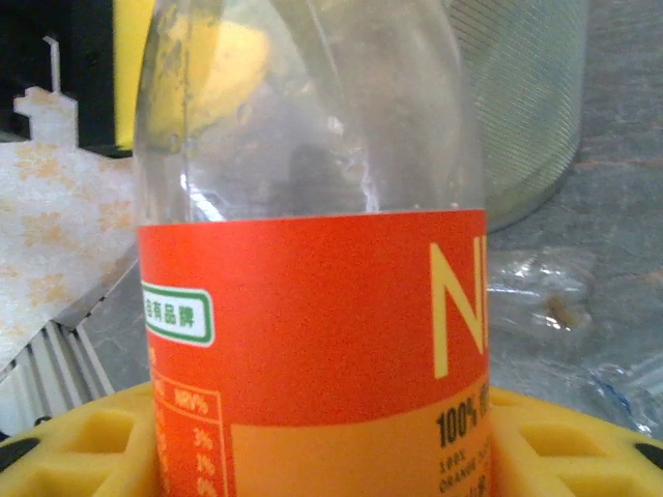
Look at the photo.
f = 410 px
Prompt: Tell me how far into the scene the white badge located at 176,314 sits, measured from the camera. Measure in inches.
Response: ~2.2 inches

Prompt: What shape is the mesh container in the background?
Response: It looks round, like a cylinder.

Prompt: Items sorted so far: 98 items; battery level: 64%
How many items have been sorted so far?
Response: 98 items

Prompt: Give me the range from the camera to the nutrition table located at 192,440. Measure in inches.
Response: ~2.1 inches

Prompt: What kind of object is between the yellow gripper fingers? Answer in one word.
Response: Bottle

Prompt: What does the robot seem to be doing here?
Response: It seems to be picking up or moving an item held between its yellow fingers.

